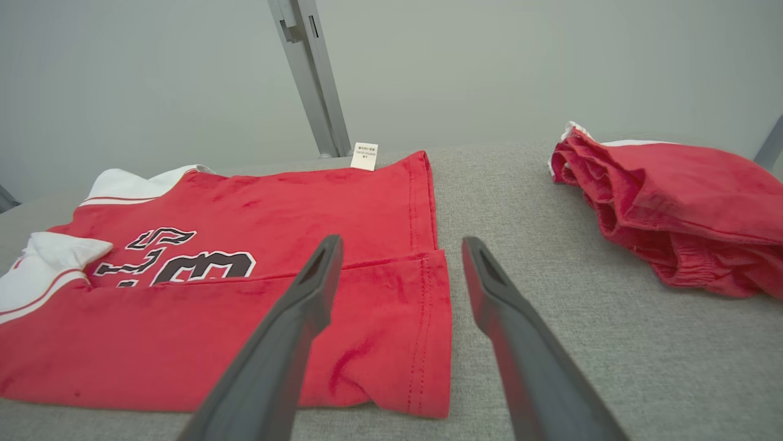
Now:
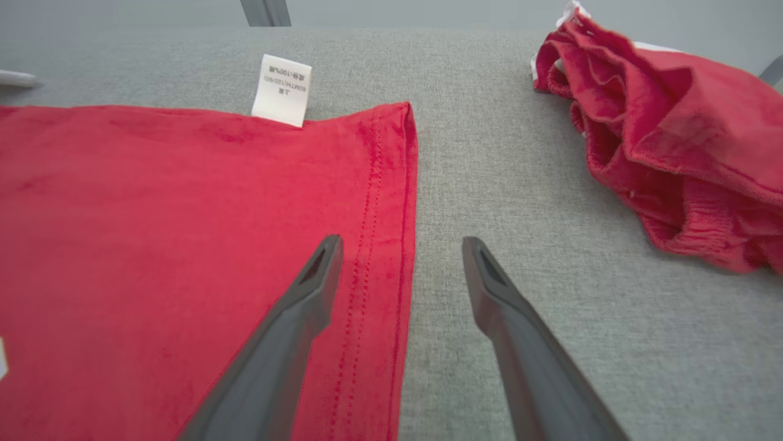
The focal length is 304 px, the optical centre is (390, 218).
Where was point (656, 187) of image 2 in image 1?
[653, 242]
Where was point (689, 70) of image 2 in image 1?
[643, 170]
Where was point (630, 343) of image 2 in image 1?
[658, 353]
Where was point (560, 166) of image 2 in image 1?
[583, 235]
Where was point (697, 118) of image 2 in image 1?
[655, 196]
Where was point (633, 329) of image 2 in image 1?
[658, 343]
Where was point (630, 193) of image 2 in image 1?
[634, 247]
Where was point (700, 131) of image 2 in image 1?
[661, 204]
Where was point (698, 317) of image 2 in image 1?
[710, 332]
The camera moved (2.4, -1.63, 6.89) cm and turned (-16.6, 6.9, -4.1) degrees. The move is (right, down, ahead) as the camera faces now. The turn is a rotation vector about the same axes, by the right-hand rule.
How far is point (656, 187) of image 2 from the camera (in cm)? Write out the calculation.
Same point in image 1: (653, 242)
Lens distortion: small
With the camera's turn undone = (653, 242) rotated by (16.6, -6.9, 4.1) degrees = (598, 171)
Parallax in x = 598 − 656 = -58 px
Pixels from centre = 598 − 390 = 208 px
Depth = (focal length × move right − pixels from centre × move ahead) ÷ parallax = (304 × 2.4 − 208 × 6.89) ÷ (-58) = (729.6 − 1433.12) ÷ (-58) = -703.52 ÷ (-58) = 12.1 cm
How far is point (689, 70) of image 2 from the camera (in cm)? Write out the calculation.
Same point in image 1: (643, 170)
Lens distortion: too large to triangulate
Estimated depth ≈ 9.1 cm
